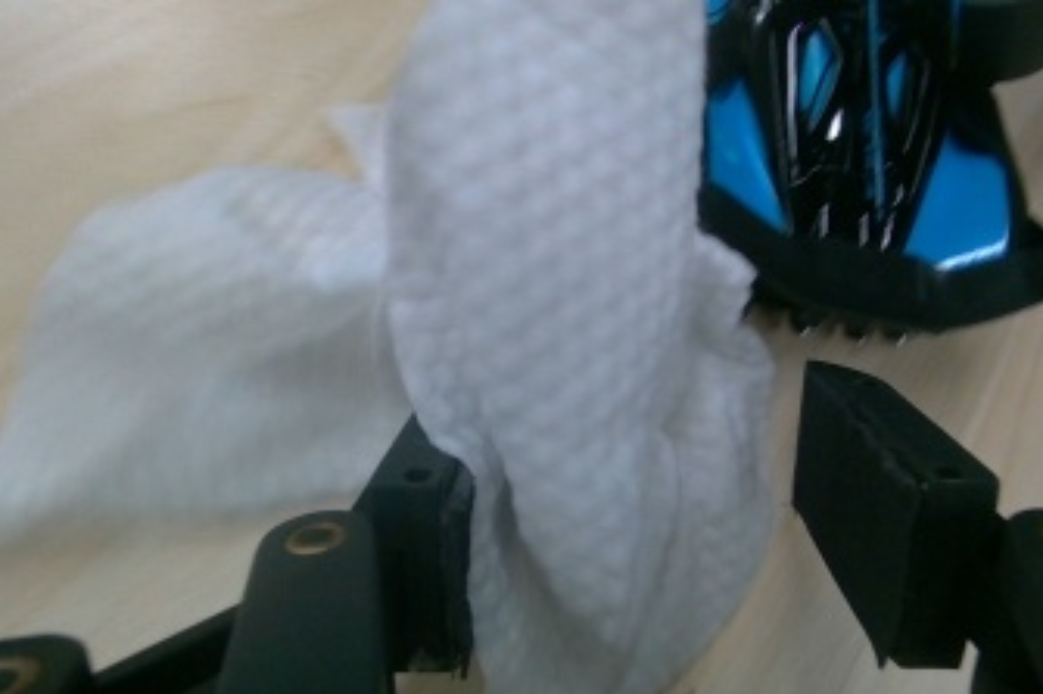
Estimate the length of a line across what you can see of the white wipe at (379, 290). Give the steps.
Physical span ≈ 9.6 cm
Edge pixels: (132, 200), (764, 430)
Span in pixels = √((764 − 132)² + (430 − 200)²) = 673 px
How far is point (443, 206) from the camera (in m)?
0.069
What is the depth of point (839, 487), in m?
0.081
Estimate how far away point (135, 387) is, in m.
0.091
